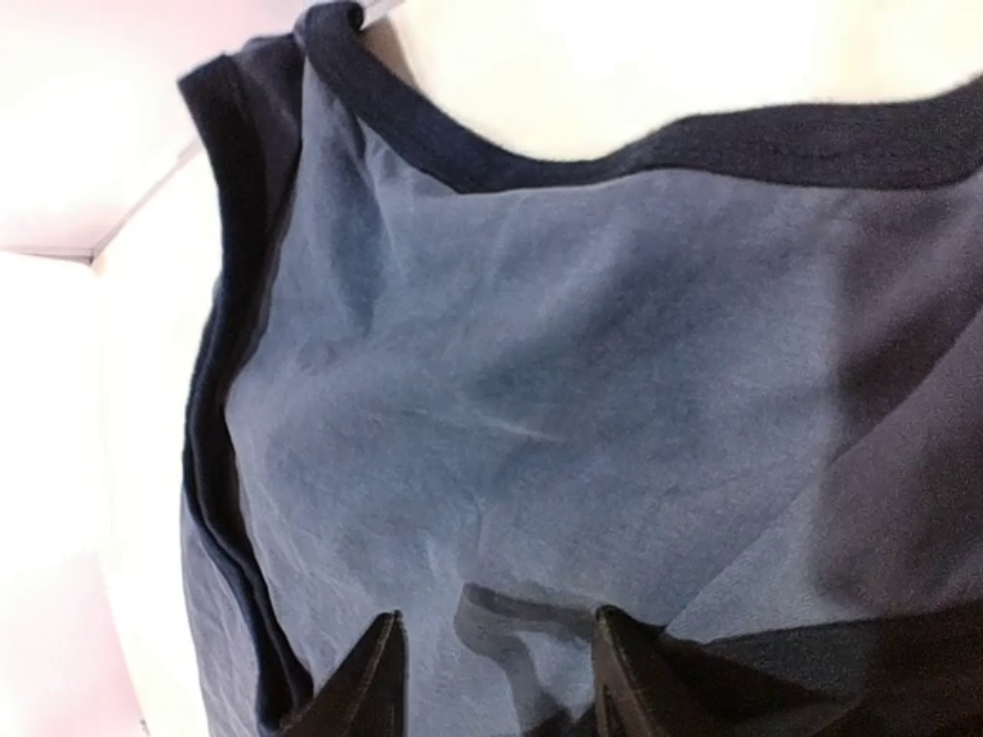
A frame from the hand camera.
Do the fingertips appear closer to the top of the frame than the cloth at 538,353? no
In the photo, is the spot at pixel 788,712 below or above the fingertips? below
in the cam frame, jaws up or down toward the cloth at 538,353 up
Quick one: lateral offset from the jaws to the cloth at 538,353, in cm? right: 0.7
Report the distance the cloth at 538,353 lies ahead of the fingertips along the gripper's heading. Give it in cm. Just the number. 2.8
